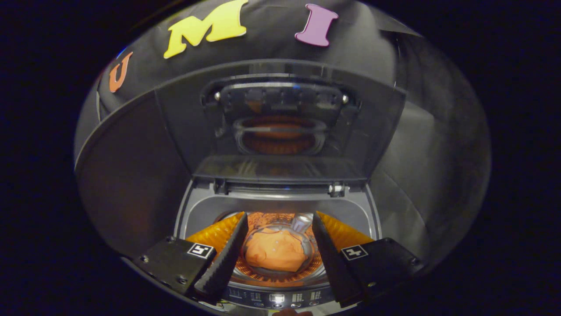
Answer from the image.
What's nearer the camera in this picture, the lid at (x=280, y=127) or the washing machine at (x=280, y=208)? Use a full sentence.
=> Looking at the lid at (x=280, y=127) and the washing machine at (x=280, y=208), what sits nearer the lens is the lid.
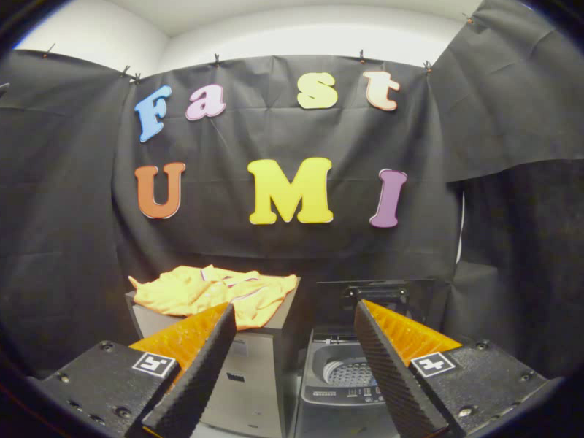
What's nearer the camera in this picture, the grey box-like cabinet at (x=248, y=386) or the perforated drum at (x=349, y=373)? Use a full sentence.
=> Looking at the grey box-like cabinet at (x=248, y=386) and the perforated drum at (x=349, y=373), what sits nearer the lens is the grey box-like cabinet.
